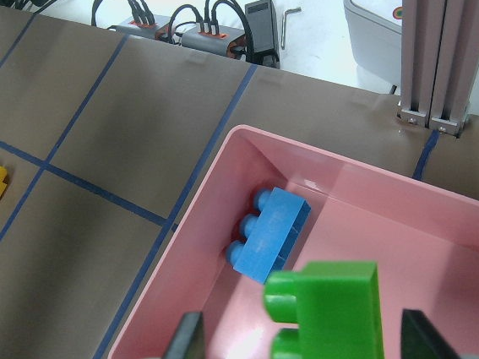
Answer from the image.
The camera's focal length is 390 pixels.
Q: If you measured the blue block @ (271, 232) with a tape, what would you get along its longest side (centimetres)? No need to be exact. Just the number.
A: 9
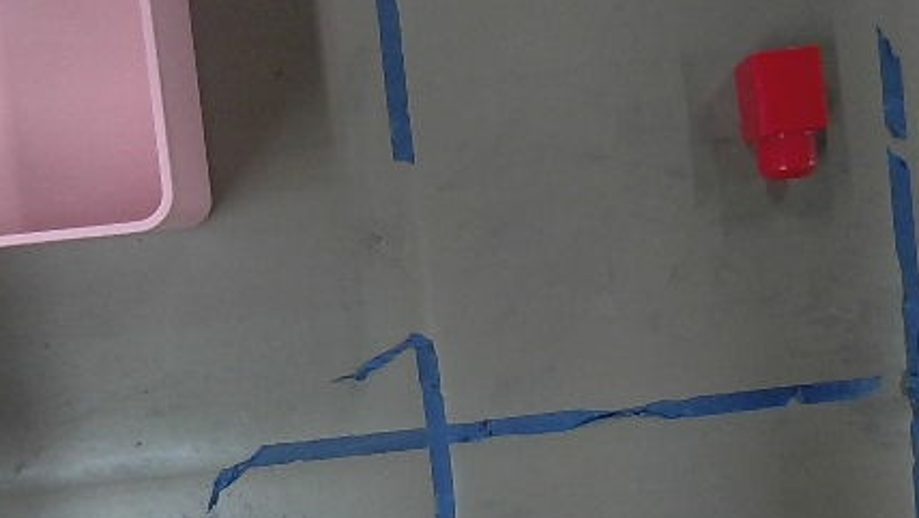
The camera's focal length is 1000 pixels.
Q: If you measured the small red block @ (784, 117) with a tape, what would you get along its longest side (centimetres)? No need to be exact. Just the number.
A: 6
